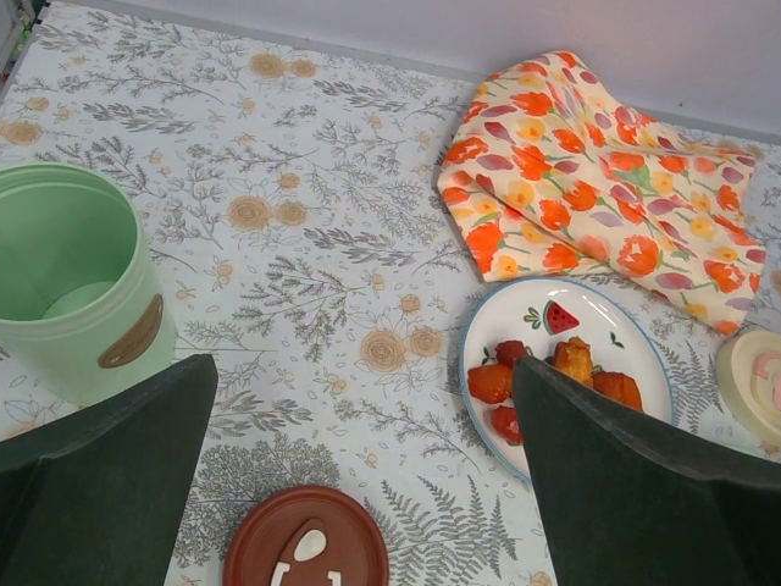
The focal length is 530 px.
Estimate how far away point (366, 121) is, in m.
0.581
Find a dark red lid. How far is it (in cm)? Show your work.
Pixel: (303, 509)
Edges: (234, 535), (380, 535)
Apparent span = 380 − 234 = 146 px
Physical span ≈ 10.2 cm
Distance from the camera = focal length × physical span / apparent span = 530 × 10.2 / 146 = 37.0 cm
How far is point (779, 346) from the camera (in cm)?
53.6
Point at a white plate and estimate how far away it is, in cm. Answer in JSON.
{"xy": [504, 322], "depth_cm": 49.0}
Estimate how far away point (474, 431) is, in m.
0.447
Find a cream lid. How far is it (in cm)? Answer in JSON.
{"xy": [774, 385], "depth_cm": 51.1}
